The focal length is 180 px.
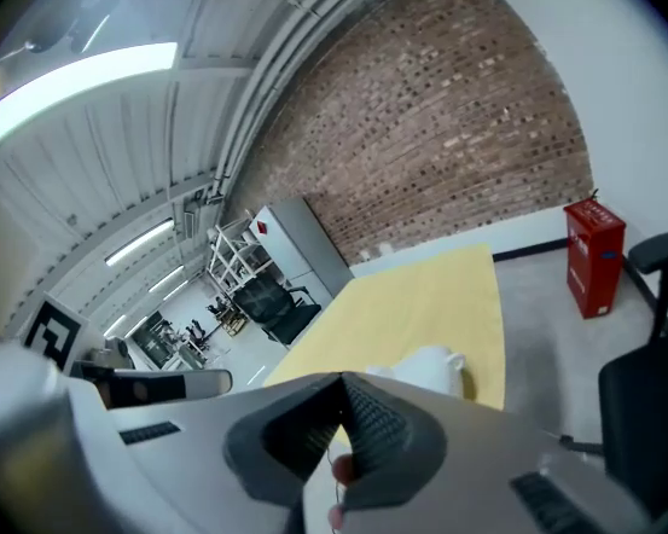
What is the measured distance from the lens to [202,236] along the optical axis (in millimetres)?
4006

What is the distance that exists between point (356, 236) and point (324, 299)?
809 mm

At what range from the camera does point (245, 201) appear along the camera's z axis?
9.291 ft

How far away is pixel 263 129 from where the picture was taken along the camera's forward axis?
1862 mm

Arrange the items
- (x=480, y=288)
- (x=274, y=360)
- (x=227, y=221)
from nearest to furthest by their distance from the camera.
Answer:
(x=480, y=288) → (x=274, y=360) → (x=227, y=221)

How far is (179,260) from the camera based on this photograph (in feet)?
13.426

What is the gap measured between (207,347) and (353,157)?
19.077 feet

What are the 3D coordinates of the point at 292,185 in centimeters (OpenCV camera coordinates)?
(-50.4, -99.7, 212.2)

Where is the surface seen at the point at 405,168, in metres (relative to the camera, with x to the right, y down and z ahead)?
(0.580, -0.828, 1.362)

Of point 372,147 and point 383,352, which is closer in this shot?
point 383,352

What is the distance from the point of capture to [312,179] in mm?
1931

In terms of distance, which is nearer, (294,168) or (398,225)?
(398,225)

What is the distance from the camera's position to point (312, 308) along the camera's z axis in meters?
1.606

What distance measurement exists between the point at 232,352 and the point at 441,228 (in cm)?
420.7

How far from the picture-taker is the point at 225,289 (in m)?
4.314

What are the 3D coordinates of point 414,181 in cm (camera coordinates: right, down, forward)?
(66.6, -72.2, 137.6)

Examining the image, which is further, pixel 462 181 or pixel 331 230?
pixel 331 230

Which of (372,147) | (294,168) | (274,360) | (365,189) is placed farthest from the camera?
(274,360)

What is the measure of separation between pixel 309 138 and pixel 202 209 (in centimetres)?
249.4

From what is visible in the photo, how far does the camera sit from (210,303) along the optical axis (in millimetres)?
4753

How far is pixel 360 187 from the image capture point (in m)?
1.685

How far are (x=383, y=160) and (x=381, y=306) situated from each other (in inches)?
55.63

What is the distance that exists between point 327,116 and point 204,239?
4.495m
